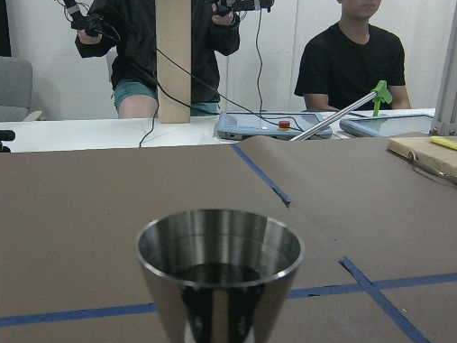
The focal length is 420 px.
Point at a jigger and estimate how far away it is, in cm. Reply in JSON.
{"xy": [220, 267], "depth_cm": 18.2}
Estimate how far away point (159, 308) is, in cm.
15.6
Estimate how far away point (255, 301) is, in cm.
14.2
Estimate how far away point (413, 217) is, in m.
0.437
